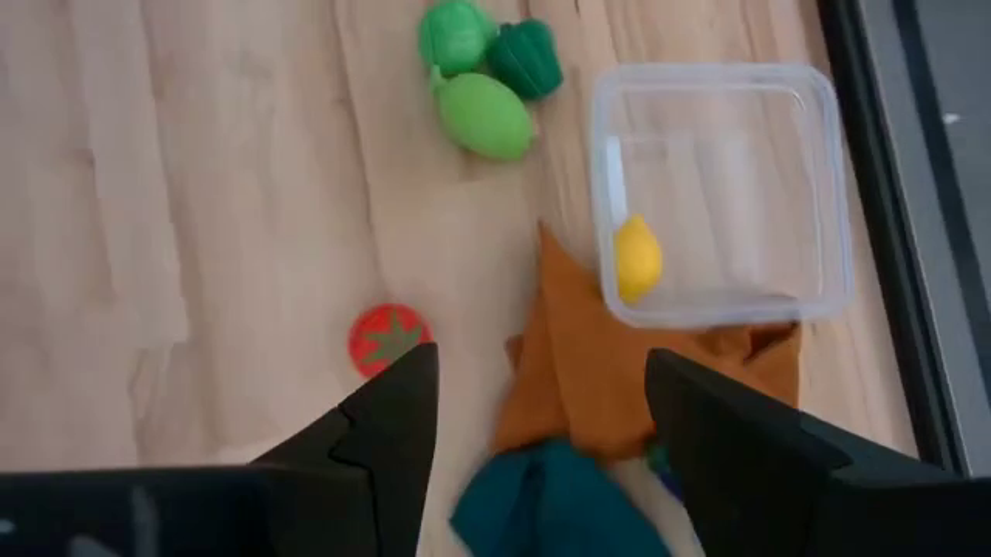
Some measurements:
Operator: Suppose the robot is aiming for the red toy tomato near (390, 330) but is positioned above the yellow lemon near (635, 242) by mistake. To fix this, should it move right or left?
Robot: left
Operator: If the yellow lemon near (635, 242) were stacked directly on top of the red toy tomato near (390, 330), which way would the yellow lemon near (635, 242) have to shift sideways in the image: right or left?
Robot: left
